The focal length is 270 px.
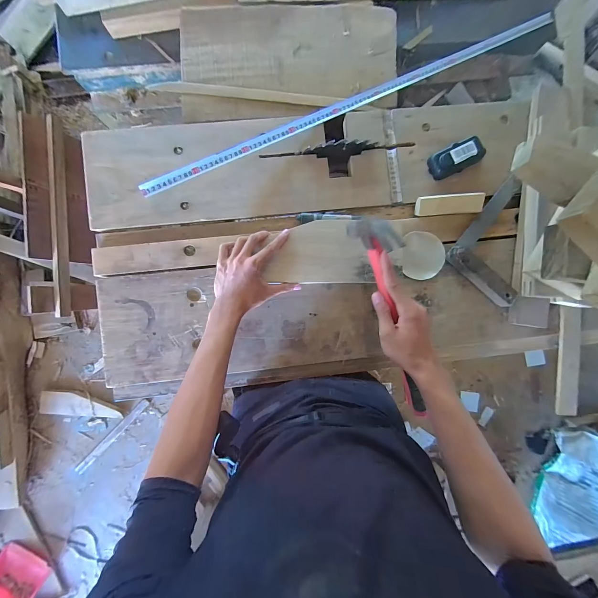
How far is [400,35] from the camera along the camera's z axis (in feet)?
2.042

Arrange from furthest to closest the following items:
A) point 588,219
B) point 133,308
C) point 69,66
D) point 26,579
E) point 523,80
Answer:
point 26,579, point 523,80, point 69,66, point 133,308, point 588,219

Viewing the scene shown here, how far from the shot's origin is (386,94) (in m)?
0.553

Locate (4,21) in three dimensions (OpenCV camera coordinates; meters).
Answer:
(-1.344, -1.268, 1.222)

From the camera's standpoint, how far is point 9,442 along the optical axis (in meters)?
1.225

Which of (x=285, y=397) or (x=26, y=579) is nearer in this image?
(x=285, y=397)

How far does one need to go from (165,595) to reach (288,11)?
89.8 centimetres

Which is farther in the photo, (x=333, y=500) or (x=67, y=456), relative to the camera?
(x=67, y=456)

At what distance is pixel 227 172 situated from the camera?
50.4 centimetres

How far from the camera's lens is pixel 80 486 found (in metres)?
1.338

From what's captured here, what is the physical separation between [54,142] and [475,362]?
6.732 feet

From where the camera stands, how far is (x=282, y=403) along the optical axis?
17.97 inches

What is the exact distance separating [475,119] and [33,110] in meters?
1.789

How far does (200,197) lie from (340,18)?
1.571 ft

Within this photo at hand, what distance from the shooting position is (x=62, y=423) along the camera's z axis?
129.5 cm

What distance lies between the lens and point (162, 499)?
298 millimetres

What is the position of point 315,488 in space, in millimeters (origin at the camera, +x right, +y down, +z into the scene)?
(17, 195, 274)

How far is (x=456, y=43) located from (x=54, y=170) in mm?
1294

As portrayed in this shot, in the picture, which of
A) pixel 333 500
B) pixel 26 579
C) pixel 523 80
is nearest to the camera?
pixel 333 500

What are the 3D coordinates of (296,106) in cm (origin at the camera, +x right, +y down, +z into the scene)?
(-0.5, -40.1, 55.8)

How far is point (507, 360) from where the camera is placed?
1.382m

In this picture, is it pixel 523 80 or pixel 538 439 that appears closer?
pixel 523 80

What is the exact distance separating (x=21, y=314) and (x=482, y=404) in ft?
7.713
